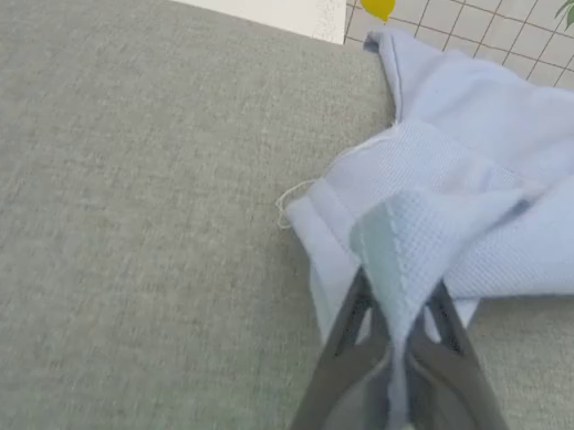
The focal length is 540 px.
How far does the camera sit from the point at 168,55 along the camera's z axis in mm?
244

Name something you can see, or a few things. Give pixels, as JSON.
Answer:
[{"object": "garment", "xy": [533, 223]}]

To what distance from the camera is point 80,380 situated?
5.69 inches

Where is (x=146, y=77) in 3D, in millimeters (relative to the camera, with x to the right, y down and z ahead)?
(-55, -54, 231)

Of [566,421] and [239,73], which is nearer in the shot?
[566,421]

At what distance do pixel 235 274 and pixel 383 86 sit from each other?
0.433 feet

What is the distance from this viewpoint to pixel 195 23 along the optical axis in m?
0.267

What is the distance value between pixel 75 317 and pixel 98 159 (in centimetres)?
6.1

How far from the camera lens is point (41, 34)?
240mm

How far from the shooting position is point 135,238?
0.176m

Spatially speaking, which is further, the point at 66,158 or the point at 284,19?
the point at 284,19

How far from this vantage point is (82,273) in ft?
0.541

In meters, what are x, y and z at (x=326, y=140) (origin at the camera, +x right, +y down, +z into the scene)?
(0.016, -0.030, 0.222)

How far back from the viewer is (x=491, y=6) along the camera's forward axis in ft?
2.289

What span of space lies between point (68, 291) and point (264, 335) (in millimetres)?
55

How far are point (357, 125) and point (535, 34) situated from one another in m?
0.613

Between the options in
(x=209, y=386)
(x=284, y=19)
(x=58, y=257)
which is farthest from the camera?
(x=284, y=19)

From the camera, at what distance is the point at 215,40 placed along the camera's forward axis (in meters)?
0.260
